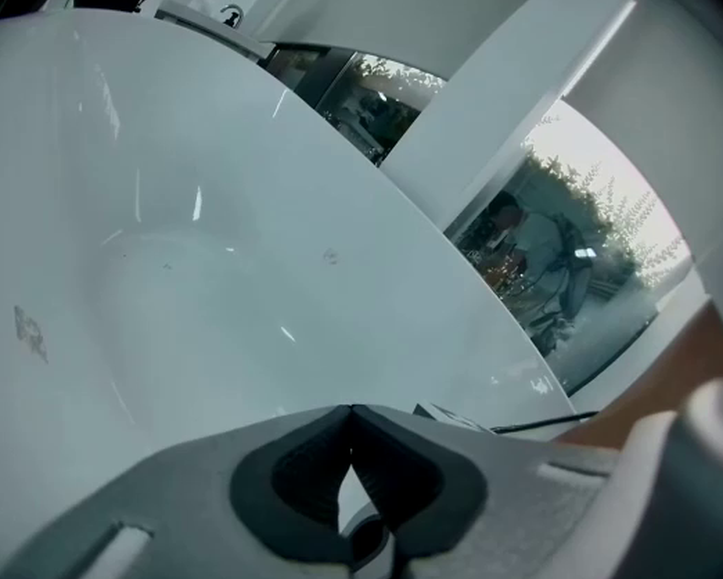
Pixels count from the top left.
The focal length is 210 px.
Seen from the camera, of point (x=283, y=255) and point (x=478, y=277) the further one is point (x=283, y=255).
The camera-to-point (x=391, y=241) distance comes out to 17.1 inches.
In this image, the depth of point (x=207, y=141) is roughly 18.3 inches.
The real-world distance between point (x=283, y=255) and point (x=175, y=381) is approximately 15.2 inches.
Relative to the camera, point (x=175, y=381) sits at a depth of 10.5 inches.
